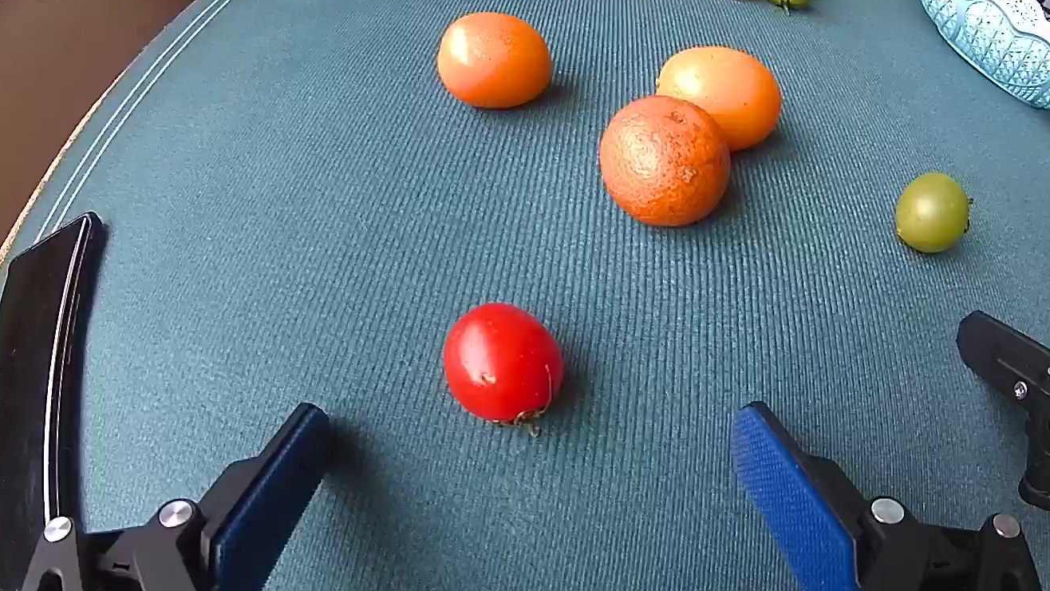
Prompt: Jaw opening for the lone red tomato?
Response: 2.8 cm

